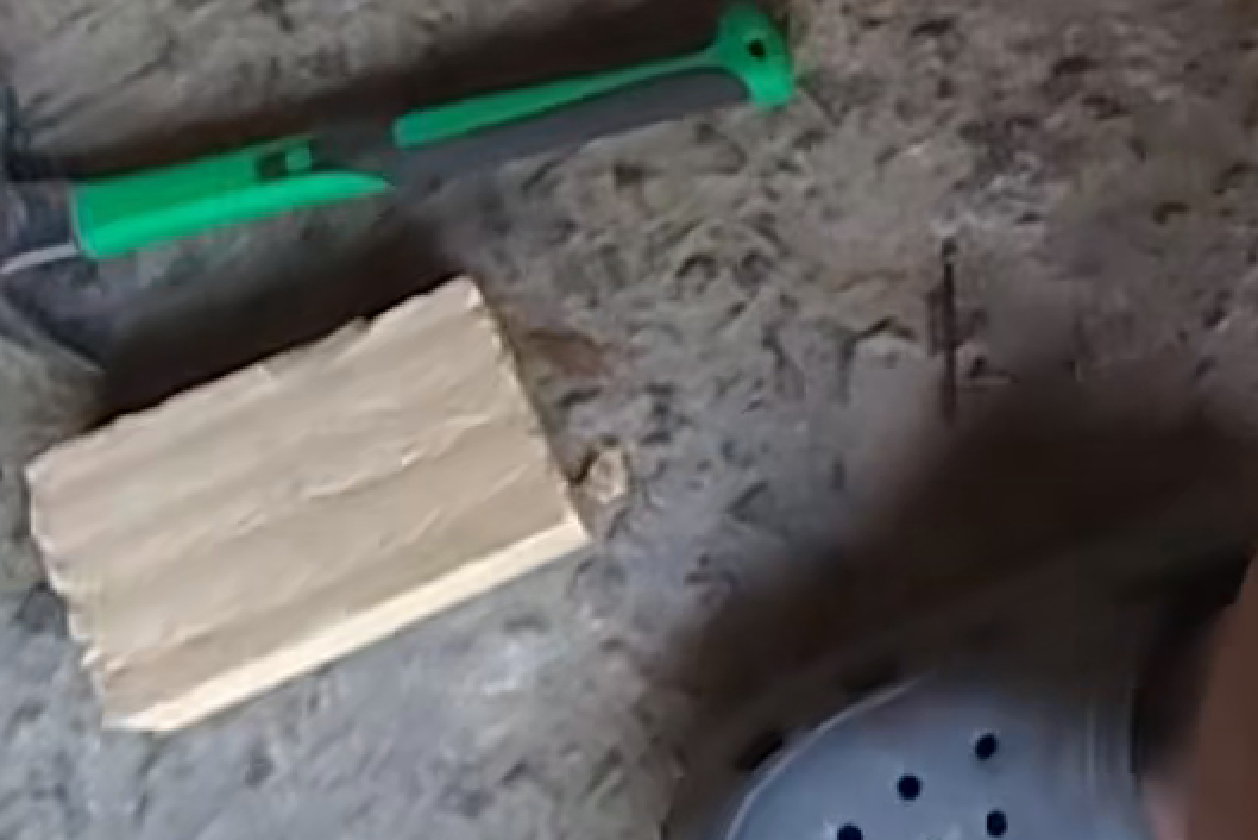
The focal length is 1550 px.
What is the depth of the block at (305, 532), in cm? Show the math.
Edges: (66, 621), (541, 417)
Actual size: about 18.7 cm
Size in pixels = sqrt((541 - 66)^2 + (621 - 417)^2) = 517 px
Distance from the camera = focal length * actual size / size in pixels = 1550 * 18.7 / 517 = 56.1 cm
